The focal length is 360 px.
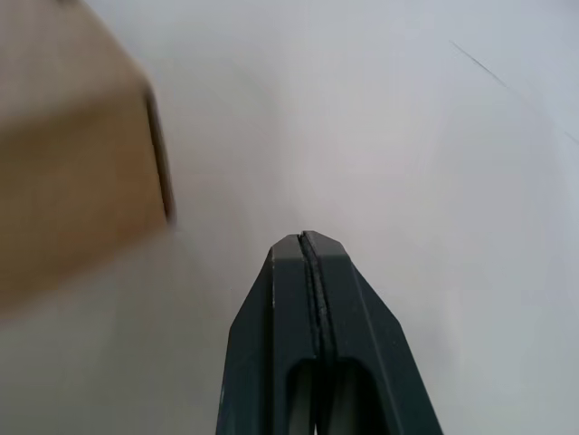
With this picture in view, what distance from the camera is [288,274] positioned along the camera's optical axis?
0.226 ft

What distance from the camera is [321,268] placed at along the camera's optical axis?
6.9 cm

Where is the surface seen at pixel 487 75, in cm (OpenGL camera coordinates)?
(12.2, 8.5, -21.4)

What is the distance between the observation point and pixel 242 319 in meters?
0.064

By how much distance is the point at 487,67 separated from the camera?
0.714 ft

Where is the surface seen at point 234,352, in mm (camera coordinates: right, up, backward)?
(-8, -23, -59)

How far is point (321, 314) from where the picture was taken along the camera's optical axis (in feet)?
0.202

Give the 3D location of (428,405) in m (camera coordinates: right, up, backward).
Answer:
(0.022, -0.029, -0.055)

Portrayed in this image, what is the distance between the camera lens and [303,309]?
6.2 centimetres

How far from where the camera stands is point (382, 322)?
0.063 meters

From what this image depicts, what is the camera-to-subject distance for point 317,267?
2.78 inches

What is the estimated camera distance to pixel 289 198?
135 mm
